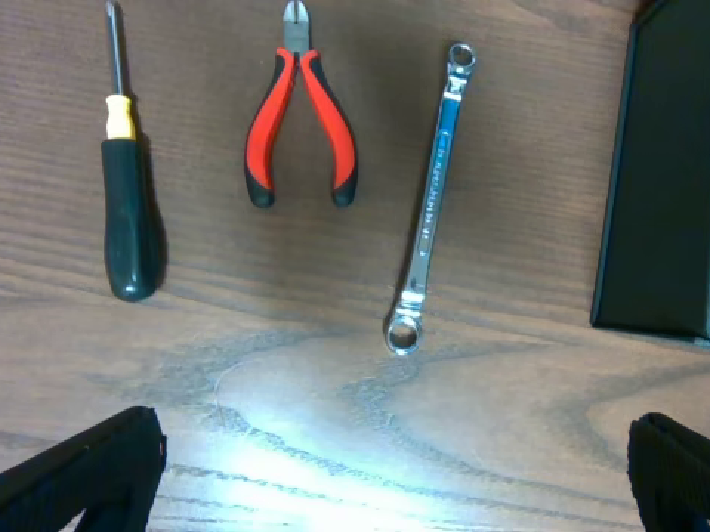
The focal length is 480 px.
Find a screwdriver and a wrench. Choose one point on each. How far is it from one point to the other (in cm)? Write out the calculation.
Screwdriver: at (126, 192), depth ≈ 22.0 cm
Wrench: at (431, 192), depth ≈ 24.9 cm
Difference across the image ≈ 14.2 cm
Depth difference = 24.9 − 22.0 = 2.9 cm
Distance = √(difference across the image² + depth difference²) = √(14.2² + 2.9²) = 14.5 cm
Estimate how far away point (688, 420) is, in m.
0.266
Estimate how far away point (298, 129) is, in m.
0.250
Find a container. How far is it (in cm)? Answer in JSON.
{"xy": [670, 164], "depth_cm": 22.6}
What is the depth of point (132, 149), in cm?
22.5
